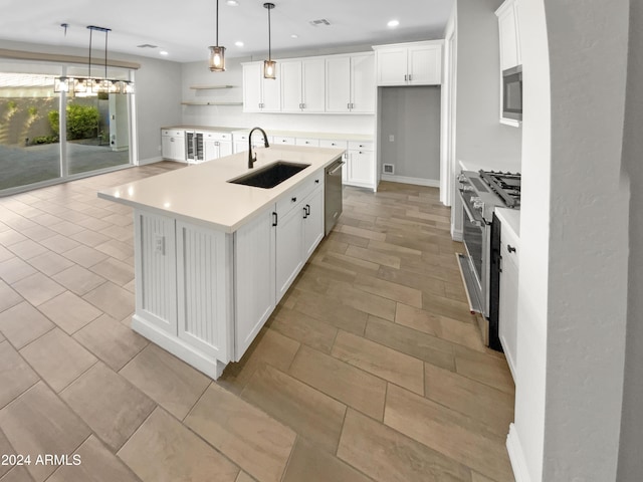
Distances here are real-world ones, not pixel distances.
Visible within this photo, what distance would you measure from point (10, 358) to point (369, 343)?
2076 millimetres

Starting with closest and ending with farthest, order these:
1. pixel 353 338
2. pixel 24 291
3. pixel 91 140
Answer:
pixel 353 338 → pixel 24 291 → pixel 91 140

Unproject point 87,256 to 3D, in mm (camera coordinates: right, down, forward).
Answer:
(-2281, 152, 3311)

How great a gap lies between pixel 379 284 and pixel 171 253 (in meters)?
1.67

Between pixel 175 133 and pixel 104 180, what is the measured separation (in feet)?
7.12

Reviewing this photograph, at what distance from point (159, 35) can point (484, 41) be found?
16.0 feet

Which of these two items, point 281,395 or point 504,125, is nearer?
point 281,395

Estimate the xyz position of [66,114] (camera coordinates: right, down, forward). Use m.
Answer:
(-4.78, -2.37, 6.36)

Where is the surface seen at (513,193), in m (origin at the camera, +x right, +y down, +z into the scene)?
(1.20, -0.30, 2.12)

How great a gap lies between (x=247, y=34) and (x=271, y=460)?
5.79 meters

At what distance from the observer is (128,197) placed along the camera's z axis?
1877mm

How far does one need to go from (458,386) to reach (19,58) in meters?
7.62

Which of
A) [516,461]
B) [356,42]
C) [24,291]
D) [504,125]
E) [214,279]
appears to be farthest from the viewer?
[356,42]

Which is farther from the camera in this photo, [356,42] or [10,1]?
[356,42]

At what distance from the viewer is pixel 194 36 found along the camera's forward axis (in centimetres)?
548

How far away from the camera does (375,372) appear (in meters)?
1.87

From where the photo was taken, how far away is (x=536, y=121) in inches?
40.5

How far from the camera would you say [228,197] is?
1970mm

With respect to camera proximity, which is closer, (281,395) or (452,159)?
(281,395)

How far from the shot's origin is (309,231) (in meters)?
3.05

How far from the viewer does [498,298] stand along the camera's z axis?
1.93 meters

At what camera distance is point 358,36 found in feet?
17.9

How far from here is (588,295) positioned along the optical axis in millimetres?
941
